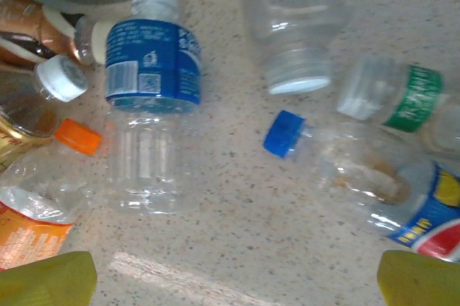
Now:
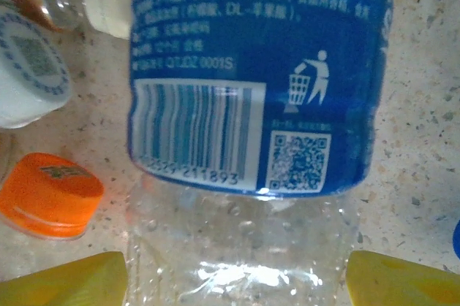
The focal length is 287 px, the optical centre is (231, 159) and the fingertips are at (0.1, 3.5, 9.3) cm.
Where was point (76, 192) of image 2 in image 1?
[89, 132]
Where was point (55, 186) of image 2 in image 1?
[80, 128]
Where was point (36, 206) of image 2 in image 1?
[72, 135]
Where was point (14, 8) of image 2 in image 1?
[67, 55]
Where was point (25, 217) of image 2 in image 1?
[67, 140]
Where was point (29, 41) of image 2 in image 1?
[72, 67]
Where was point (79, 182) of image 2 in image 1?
[90, 129]
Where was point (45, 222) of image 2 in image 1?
[76, 143]
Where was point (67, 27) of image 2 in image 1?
[86, 63]
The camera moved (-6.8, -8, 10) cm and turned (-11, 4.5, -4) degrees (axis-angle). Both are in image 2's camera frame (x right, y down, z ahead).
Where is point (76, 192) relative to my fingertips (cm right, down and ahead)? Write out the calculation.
In image 1: (89, 132)
Lens distortion: small
With the camera's turn undone = (89, 132) rotated by (11, -4.5, 4) degrees = (57, 60)
Shift in y = 60 - 192 = -132 px
Pixels from centre = 60 - 159 = -99 px
Depth = (focal length · move down - pixels from centre · move ahead) / shift = (287 · (-8) - (-99) · 10) / (-132) = (-2296 - (-990)) / (-132) = -1306 / (-132) = 9.9 cm
Right of the camera = (x - centre x) · depth / focal length = (76 - 231) · 9.9 / 287 = -5.3 cm
Down from the camera = (y - centre y) · depth / focal length = (192 - 159) · 9.9 / 287 = 1.1 cm
From the fingertips = (right, down, depth) - fingertips = (-5.3, 1.1, 9.9) - (0.1, 3.5, 9.3) = (-5.4, -2.4, 0.6) cm
Would closing now pinch that exact spot? no
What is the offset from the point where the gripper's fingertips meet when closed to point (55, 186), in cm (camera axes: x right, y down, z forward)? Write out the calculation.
In image 1: (80, 128)
Lens distortion: small
With the camera's turn undone = (80, 128) rotated by (11, -4.5, 4) degrees = (47, 55)
Shift in y = 55 - 186 = -131 px
Pixels from centre = 55 - 159 = -104 px
Depth = (focal length · move down - pixels from centre · move ahead) / shift = (287 · (-8) - (-104) · 10) / (-131) = (-2296 - (-1040)) / (-131) = -1256 / (-131) = 9.6 cm
Right of the camera = (x - centre x) · depth / focal length = (55 - 231) · 9.6 / 287 = -5.9 cm
Down from the camera = (y - centre y) · depth / focal length = (186 - 159) · 9.6 / 287 = 0.9 cm
From the fingertips = (right, down, depth) - fingertips = (-5.9, 0.9, 9.6) - (0.1, 3.5, 9.3) = (-6.0, -2.6, 0.3) cm
Would closing now pinch that exact spot? no
